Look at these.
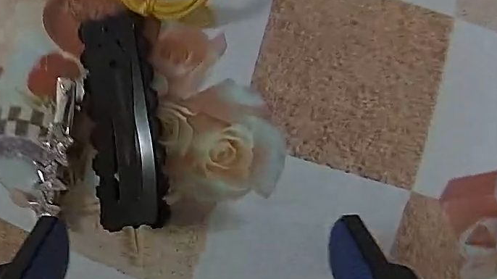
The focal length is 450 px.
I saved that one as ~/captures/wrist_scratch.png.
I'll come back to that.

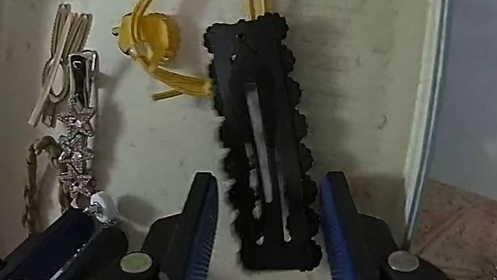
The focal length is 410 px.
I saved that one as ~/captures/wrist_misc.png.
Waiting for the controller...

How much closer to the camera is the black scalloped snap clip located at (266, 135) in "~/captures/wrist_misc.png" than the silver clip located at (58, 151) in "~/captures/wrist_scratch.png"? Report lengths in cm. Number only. 4.3
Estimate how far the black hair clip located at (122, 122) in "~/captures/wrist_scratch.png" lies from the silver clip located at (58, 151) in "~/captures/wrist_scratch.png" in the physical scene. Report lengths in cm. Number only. 3.0
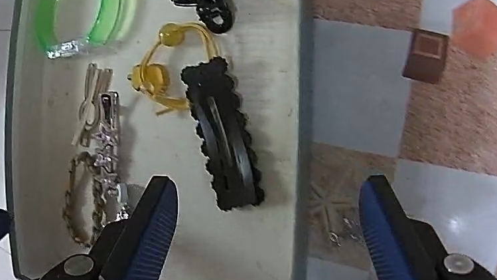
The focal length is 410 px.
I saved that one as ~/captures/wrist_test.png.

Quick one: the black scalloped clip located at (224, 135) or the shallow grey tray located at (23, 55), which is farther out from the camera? shallow grey tray
